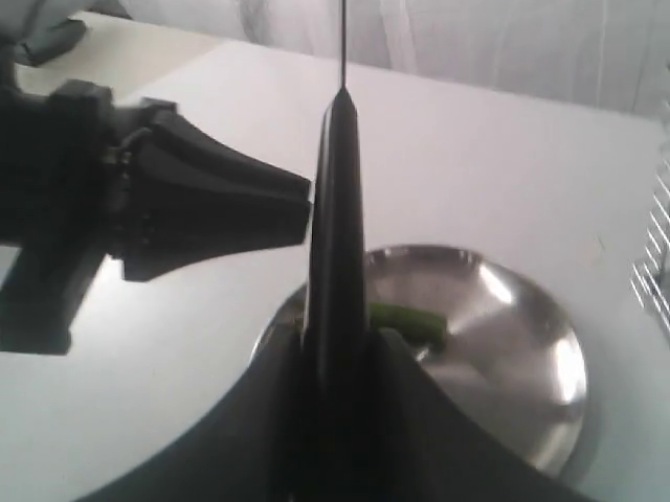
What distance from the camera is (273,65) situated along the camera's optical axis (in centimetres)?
94.8

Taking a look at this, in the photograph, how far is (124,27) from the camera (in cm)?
151.9

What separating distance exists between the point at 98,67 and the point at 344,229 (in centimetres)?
136.1

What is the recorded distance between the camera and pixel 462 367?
405 millimetres

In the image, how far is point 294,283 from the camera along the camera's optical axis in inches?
20.44

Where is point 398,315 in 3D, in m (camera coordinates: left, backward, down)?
(-0.055, -0.436, 0.073)

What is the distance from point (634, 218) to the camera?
0.483 metres

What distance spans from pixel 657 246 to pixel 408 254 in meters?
0.211

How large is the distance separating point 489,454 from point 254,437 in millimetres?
30

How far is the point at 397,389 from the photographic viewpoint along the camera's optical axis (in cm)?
8.3

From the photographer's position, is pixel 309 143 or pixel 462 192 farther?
pixel 309 143

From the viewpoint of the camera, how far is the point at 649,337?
15.46 inches

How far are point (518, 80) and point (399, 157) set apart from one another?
0.264 m

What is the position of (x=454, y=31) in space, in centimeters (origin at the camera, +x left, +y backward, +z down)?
(-18.7, -80.1, -30.5)

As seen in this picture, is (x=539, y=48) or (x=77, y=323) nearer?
(x=77, y=323)

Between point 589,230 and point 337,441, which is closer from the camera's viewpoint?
point 337,441

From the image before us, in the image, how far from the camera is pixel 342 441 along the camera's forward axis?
0.092 m

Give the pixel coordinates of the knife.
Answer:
[338, 261]
